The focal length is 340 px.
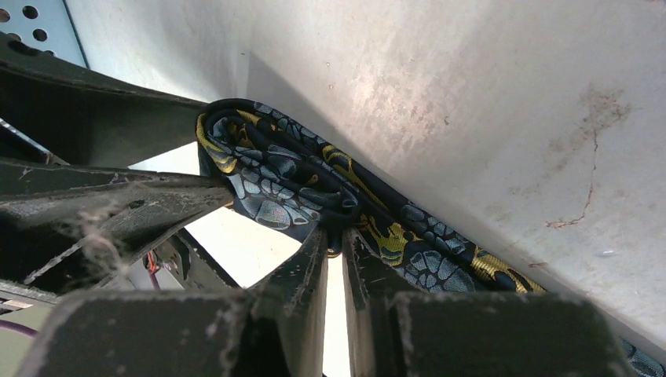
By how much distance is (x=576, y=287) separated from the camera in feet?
0.343

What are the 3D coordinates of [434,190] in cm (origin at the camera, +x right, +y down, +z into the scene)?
(3.5, 0.1, 12.1)

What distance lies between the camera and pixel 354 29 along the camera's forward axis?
4.33 inches

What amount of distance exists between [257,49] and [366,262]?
0.332 feet

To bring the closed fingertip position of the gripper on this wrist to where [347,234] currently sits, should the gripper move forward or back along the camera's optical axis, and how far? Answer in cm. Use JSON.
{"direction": "back", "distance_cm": 2.2}

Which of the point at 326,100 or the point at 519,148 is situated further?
the point at 326,100

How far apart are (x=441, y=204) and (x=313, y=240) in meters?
0.048

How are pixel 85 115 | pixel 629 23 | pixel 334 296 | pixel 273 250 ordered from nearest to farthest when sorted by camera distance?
pixel 629 23 → pixel 85 115 → pixel 334 296 → pixel 273 250

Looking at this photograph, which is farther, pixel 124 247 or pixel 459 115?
pixel 124 247

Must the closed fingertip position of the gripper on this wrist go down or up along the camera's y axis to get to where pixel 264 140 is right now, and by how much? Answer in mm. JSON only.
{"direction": "up", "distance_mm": 39}

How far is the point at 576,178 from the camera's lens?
9.0cm

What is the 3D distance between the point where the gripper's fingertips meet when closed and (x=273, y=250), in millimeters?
89

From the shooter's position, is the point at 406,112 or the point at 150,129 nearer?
the point at 406,112

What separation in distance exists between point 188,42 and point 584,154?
0.176 metres

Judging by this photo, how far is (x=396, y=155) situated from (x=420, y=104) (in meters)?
0.022

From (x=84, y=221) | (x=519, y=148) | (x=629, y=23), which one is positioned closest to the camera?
(x=629, y=23)

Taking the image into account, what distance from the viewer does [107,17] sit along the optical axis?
0.212 meters

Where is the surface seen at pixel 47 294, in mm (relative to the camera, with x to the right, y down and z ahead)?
(-111, 40, 129)

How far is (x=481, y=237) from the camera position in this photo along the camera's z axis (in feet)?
0.387

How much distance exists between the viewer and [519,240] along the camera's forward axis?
10.9 centimetres

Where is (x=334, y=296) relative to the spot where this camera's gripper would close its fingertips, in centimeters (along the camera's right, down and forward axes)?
(0.0, 4.7, 5.4)

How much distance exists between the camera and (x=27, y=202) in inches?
4.24

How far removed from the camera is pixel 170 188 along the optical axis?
13.0 centimetres

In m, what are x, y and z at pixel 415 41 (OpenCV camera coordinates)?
(0.023, -0.044, 0.100)

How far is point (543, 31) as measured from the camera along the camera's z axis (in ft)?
0.261

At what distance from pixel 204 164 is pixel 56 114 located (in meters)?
0.066

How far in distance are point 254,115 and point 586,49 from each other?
0.395ft
